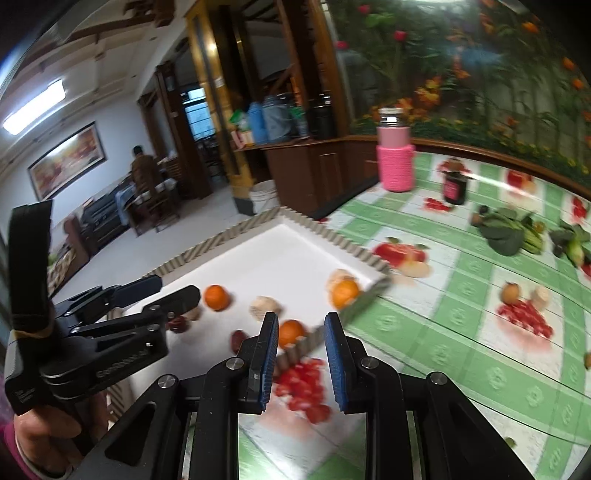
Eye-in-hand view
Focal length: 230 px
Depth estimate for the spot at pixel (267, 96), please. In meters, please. 1.283 meters
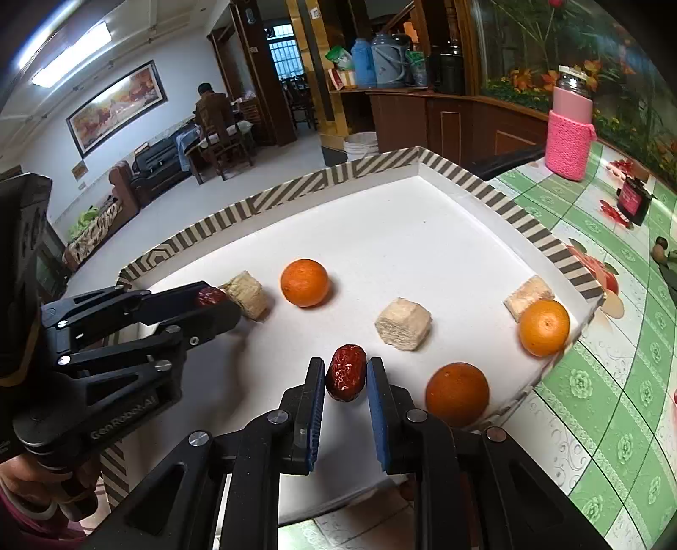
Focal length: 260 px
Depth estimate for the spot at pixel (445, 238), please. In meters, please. 0.193 meters
